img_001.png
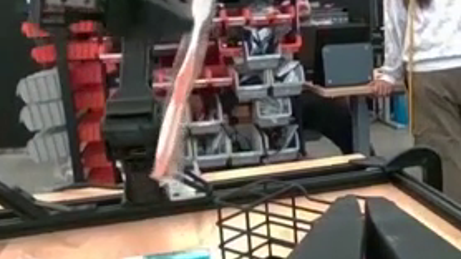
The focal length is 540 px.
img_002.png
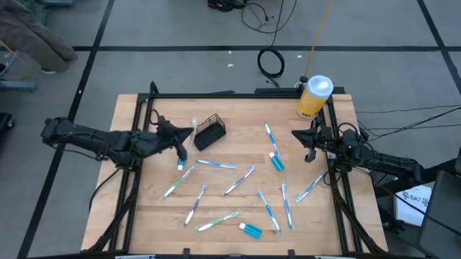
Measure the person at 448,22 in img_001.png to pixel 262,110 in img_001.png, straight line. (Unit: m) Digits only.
0.89

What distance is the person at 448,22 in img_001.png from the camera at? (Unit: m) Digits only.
2.18

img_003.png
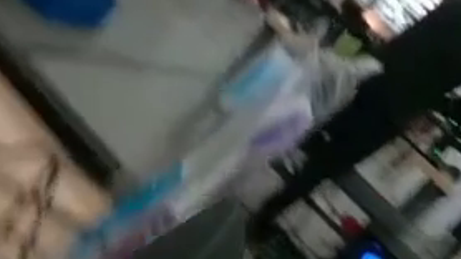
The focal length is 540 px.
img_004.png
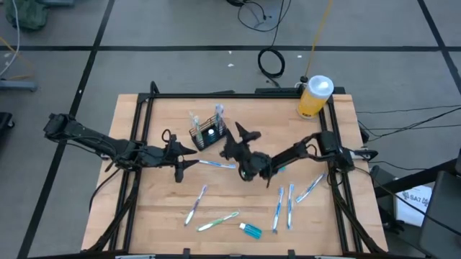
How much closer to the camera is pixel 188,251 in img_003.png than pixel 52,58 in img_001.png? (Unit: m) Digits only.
2.76

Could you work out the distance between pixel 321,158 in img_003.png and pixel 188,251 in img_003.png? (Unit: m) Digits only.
2.45

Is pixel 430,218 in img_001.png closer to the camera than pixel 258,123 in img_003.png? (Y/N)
N

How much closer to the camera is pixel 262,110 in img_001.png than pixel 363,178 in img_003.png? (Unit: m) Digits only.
0.39

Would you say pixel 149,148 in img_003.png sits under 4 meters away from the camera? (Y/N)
Y

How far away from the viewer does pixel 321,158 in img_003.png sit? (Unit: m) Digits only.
2.48

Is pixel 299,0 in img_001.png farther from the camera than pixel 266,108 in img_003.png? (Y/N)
Y

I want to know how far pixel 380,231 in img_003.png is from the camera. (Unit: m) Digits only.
2.38

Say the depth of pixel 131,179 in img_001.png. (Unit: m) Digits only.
0.76

